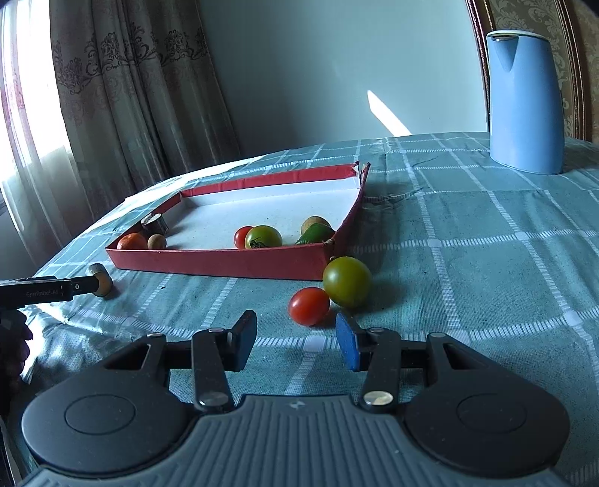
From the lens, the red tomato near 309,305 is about 6.9 inches away.
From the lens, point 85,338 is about 8.4 inches away.
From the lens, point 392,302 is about 7.2 inches away.
